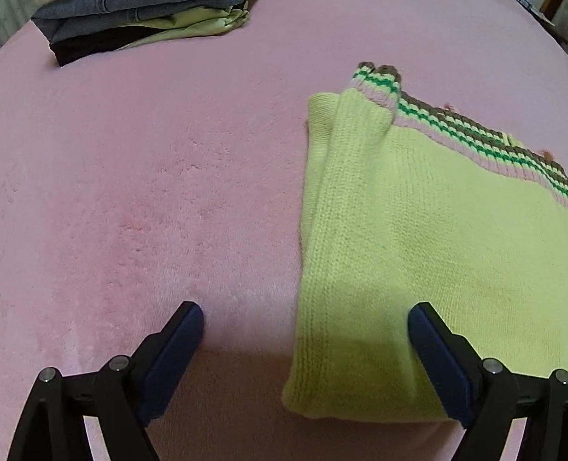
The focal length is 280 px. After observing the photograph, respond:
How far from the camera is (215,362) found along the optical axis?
11.6 cm

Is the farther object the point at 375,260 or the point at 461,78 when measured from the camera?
the point at 461,78

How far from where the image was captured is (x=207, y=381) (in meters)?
0.112

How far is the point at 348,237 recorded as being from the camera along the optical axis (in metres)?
0.117

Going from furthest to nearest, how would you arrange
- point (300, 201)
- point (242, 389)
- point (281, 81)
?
point (281, 81) → point (300, 201) → point (242, 389)

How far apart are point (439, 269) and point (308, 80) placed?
157mm

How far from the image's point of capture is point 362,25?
0.760ft

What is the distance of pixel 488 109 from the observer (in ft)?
0.617

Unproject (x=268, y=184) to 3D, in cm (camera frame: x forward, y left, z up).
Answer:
(15.1, 0.8, 2.5)

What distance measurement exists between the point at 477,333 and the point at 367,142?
0.111 meters

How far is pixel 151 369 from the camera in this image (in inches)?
2.79

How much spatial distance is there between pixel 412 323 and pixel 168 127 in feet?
0.587

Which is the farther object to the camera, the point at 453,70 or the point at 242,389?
the point at 453,70

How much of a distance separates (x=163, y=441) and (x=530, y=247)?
0.747 ft

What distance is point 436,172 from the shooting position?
13.7cm

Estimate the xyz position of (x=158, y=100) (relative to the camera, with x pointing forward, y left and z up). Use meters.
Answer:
(0.179, 0.094, 0.095)

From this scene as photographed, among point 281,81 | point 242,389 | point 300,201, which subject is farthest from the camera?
point 281,81

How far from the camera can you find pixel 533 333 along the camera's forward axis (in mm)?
102

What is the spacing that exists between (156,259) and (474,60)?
36.0 cm

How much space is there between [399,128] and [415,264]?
3.25 inches

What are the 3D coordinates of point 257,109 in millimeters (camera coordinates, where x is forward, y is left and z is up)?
(174, 18, 79)

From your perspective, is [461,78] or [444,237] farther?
[461,78]

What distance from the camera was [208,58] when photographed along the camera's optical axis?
0.199m
